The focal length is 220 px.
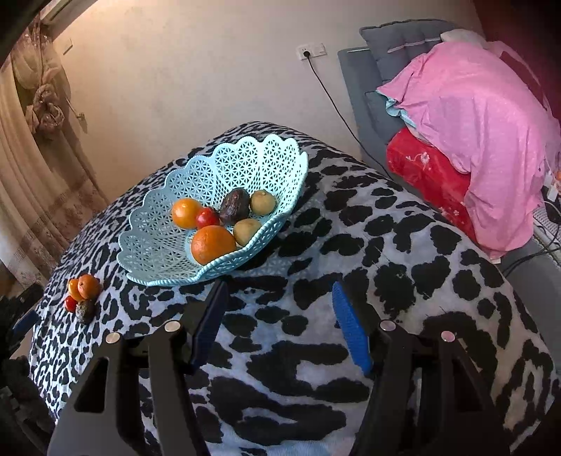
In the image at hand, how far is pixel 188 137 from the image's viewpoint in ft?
3.470

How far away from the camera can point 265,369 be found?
11.6cm

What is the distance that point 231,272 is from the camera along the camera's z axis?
18.7cm

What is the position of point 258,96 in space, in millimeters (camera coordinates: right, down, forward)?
(-110, -742, 1029)

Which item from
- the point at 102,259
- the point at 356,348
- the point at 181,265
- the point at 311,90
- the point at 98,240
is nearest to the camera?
the point at 356,348

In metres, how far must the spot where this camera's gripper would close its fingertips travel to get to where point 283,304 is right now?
0.026

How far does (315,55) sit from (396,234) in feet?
4.272

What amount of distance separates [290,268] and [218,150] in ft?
0.654

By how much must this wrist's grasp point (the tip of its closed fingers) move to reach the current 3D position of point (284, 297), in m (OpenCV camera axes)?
(0.004, 0.013, 0.023)

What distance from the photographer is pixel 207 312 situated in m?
0.085

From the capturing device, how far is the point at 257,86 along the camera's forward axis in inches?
39.24

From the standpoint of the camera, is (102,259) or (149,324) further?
(102,259)

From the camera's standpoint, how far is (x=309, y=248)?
0.585 ft

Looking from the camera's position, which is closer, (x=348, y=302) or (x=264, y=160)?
(x=348, y=302)

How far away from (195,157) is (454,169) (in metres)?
0.973

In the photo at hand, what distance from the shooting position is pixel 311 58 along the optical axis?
955mm

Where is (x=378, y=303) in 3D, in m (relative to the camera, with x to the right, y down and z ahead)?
(0.065, 0.048, 0.124)

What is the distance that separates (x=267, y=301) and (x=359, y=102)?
4.355 feet

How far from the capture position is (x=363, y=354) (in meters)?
0.067

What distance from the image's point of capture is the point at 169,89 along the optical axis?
34.31 inches

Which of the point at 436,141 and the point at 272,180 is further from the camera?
the point at 436,141

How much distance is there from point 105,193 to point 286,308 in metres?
1.488

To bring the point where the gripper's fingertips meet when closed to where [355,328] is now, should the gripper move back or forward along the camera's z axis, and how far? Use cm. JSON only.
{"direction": "back", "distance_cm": 5.0}

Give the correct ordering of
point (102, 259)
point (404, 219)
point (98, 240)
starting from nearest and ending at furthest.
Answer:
1. point (404, 219)
2. point (102, 259)
3. point (98, 240)

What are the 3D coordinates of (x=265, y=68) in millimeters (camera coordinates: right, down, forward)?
(-69, -892, 943)

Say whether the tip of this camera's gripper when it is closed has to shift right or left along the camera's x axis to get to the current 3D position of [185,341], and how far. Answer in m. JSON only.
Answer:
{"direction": "left", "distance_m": 0.037}

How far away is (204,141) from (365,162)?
1.046 meters
